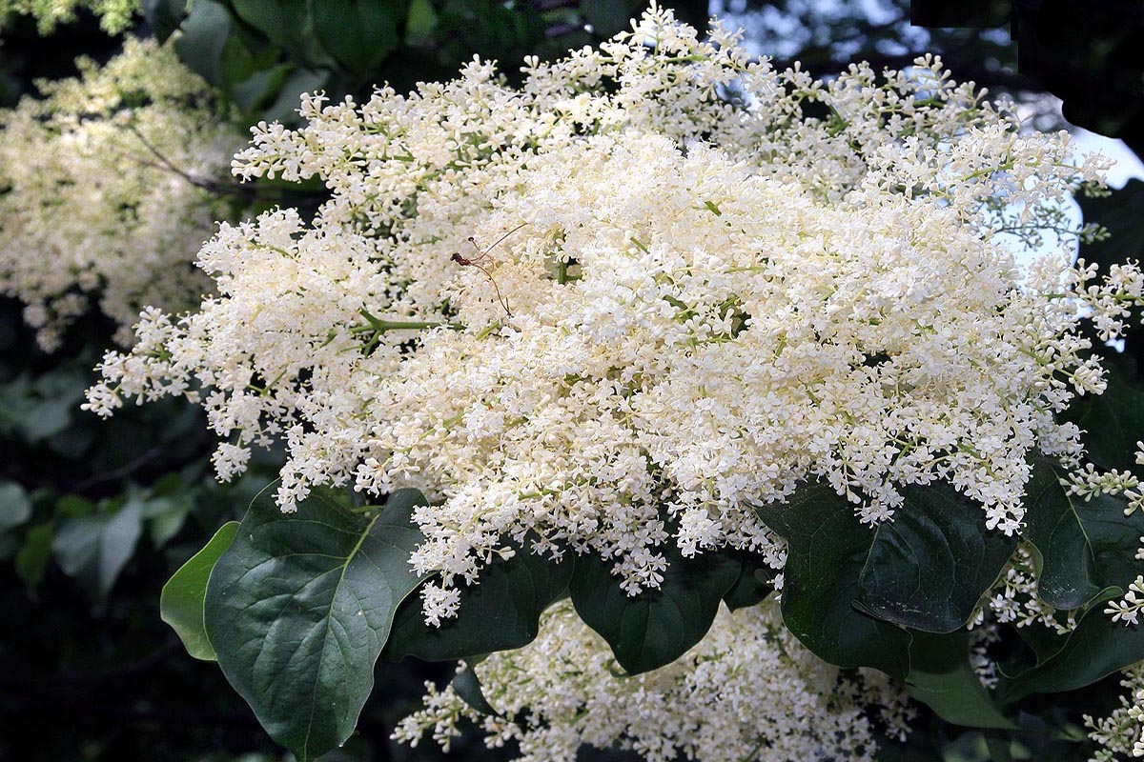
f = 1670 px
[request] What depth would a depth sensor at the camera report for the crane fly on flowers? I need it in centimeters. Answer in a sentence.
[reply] I'd say 67.9 cm.
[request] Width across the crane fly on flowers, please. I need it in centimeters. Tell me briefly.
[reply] Around 3.7 cm across.
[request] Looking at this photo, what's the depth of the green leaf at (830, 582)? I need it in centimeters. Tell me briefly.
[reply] 65.6 cm or so.
